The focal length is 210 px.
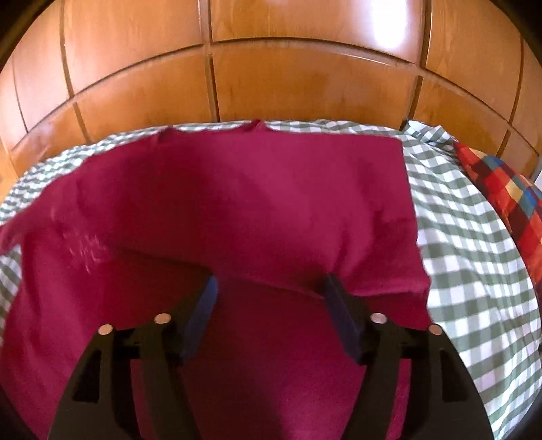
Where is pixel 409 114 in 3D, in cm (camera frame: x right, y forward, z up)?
(26.2, 29.2, 21.6)

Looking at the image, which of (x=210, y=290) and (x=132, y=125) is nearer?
(x=210, y=290)

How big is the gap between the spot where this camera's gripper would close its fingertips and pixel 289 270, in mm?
17

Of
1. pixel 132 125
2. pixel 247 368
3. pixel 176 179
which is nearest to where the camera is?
pixel 247 368

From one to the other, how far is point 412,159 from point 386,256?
18.9 centimetres

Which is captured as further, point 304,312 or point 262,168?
point 262,168

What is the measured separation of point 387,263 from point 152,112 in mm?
452

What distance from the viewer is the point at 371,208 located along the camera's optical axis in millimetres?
144

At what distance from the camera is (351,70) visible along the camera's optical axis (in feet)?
0.831

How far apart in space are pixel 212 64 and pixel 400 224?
0.358m

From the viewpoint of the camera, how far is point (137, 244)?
12.8 centimetres

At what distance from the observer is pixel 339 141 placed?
175 millimetres

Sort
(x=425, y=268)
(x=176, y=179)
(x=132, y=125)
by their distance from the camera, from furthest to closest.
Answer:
1. (x=132, y=125)
2. (x=176, y=179)
3. (x=425, y=268)

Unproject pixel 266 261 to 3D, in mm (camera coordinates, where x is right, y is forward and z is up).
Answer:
(-3, 123, -20)

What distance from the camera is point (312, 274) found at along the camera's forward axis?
0.390 ft

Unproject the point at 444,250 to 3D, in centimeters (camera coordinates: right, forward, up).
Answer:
(14.8, 13.4, -1.9)

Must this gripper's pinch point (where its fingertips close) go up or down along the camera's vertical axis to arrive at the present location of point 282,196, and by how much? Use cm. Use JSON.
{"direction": "up", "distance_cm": 5.8}

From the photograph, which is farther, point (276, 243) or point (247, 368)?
point (276, 243)

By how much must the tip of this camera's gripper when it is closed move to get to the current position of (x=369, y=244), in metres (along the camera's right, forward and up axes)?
(0.065, 0.001, 0.025)

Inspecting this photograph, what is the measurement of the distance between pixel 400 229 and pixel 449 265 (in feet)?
0.199

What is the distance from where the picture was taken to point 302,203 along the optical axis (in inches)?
5.57

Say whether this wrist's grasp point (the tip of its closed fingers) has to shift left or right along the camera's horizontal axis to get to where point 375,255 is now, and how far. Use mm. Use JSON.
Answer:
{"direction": "right", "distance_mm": 67}

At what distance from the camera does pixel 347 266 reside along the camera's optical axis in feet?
0.400

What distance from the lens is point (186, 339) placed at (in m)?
0.065

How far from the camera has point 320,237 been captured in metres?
0.129

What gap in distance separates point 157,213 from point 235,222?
63mm

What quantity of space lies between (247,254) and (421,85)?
1.364ft
